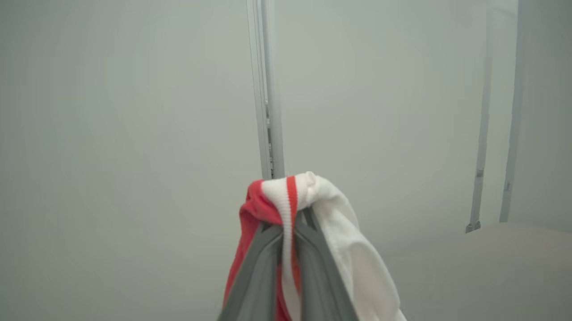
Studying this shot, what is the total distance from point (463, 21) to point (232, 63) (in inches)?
35.33

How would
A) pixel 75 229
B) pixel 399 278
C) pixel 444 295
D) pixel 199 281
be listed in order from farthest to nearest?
pixel 199 281, pixel 75 229, pixel 399 278, pixel 444 295

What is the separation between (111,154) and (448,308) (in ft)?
2.572

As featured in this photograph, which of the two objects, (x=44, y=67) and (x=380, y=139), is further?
(x=380, y=139)

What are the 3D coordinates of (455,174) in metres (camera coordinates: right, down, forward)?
(0.745, -0.018, 0.949)

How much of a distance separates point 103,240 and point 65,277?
13.8cm

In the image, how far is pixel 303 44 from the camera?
0.648 metres

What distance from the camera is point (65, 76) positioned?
483 mm

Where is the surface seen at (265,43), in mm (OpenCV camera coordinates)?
(-58, -383, 617)

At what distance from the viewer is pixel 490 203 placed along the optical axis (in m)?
0.992

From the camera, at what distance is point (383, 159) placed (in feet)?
2.682

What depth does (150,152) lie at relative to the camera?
0.571m

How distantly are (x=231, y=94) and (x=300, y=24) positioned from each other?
29.2 cm

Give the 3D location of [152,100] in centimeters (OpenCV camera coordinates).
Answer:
(-34.1, -20.0, 55.2)

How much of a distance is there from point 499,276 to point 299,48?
2.391ft

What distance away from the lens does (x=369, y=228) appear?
865mm

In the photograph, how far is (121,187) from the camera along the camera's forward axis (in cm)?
56.2

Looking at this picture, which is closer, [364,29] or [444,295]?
[444,295]

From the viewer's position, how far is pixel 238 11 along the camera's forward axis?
0.581 metres

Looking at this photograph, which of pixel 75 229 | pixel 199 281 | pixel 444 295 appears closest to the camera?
pixel 444 295

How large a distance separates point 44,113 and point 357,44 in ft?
2.827

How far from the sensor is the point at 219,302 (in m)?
0.699
